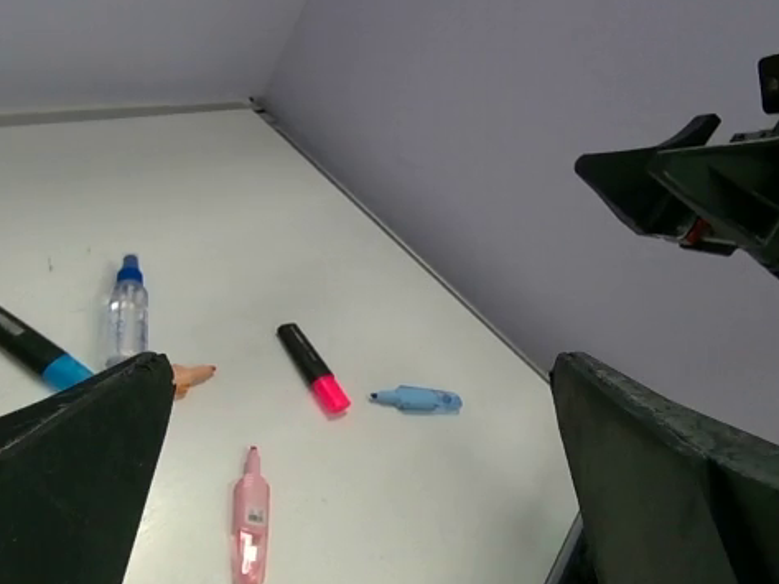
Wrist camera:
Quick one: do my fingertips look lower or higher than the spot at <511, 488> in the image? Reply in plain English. In the image, the fingertips appear higher than the spot at <511, 488>.
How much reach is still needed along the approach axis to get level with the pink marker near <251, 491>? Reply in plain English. About 4.4 inches along the axis.
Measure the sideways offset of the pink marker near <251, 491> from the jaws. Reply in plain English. Looks like 3.8 inches to the left.
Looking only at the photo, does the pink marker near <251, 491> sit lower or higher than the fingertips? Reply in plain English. In the photo, the pink marker near <251, 491> appears lower than the fingertips.
